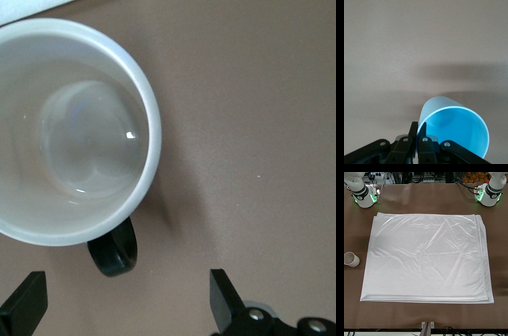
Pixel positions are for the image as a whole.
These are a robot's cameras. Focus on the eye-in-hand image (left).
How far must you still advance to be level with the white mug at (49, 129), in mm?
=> roughly 48 millimeters
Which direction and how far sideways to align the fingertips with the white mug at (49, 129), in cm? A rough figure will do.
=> left: 6 centimeters
